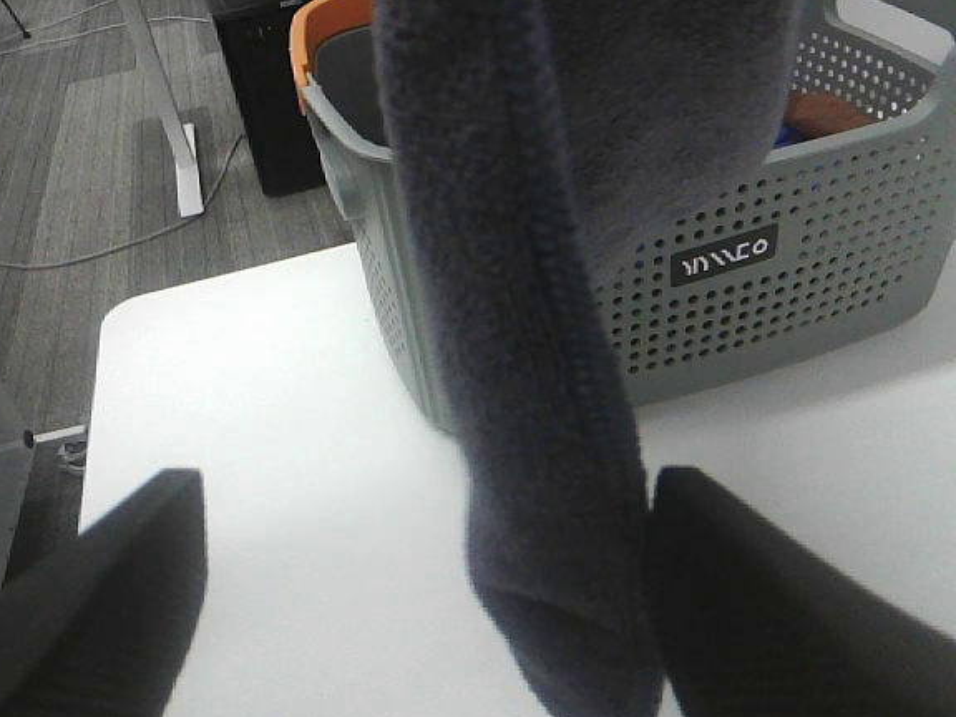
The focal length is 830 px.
would 0.14 metres of forward travel leave the gripper short of the basket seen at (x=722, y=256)
True or false?
Answer:
true
For alignment with the basket, would you move the gripper left or right? Tell me briefly.
Answer:
Right, judging by the image.
